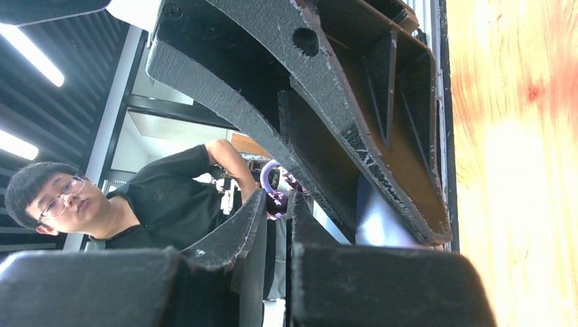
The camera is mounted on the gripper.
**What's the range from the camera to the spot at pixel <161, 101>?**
Its depth is about 163.3 in.

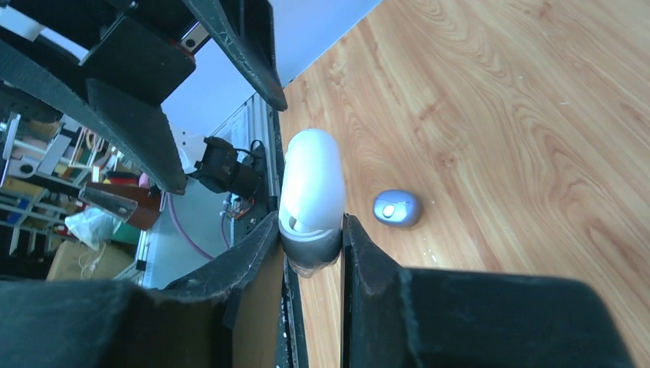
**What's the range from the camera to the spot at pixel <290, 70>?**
Its depth is about 32.7 in.

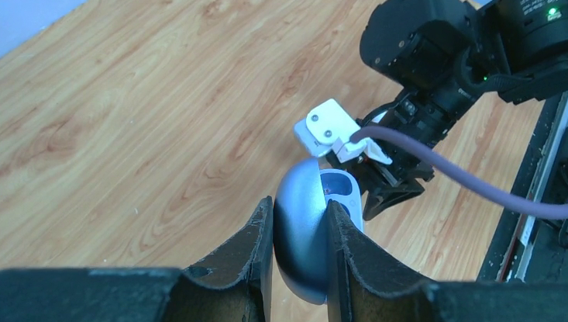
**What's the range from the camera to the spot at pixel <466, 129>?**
Its depth is about 20.4 in.

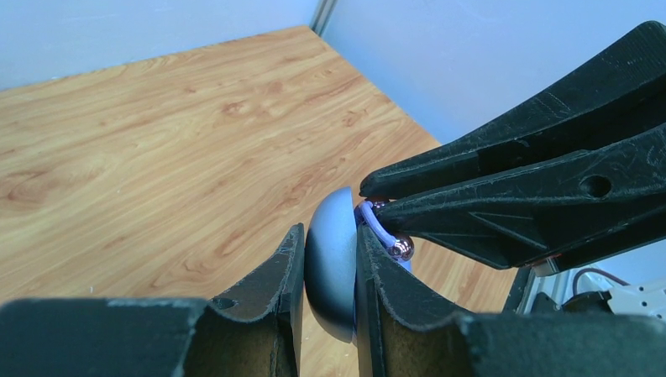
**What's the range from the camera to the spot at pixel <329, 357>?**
Its depth is about 17.1 in.

